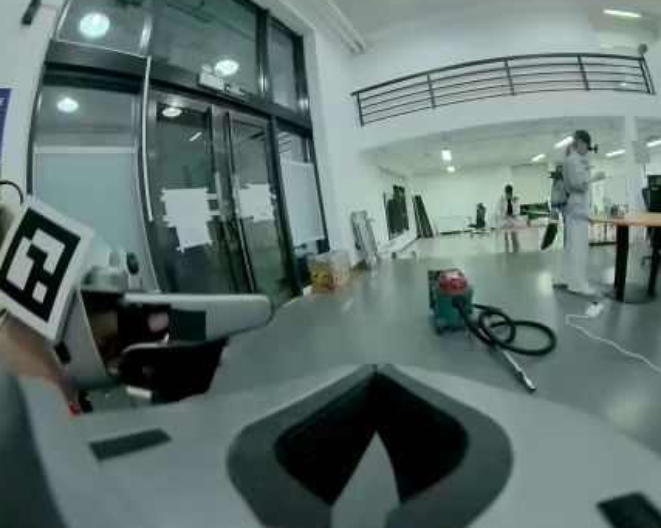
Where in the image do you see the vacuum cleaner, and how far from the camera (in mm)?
(455,299), 1546 mm

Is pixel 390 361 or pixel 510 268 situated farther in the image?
pixel 510 268

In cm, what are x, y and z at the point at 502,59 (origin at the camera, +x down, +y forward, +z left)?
(-380.6, 264.4, -300.4)

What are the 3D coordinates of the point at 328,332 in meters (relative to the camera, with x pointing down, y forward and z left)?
(0.624, 2.126, 0.023)

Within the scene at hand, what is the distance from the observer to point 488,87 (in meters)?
2.990

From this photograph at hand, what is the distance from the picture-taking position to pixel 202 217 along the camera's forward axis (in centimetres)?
222.3

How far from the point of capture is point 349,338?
1947 millimetres

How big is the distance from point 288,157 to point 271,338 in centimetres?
261.8

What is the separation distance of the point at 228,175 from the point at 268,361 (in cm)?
194.2

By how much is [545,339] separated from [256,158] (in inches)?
135.60

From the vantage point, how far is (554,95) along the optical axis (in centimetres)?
231.3

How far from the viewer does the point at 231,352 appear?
80.69 inches

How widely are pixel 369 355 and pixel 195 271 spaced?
5.761 ft

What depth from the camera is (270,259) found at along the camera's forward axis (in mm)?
2980

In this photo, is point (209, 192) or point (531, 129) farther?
point (531, 129)

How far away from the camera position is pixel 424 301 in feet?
7.787

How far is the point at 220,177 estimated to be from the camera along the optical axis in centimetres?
236.3

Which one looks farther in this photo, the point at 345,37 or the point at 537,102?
the point at 345,37
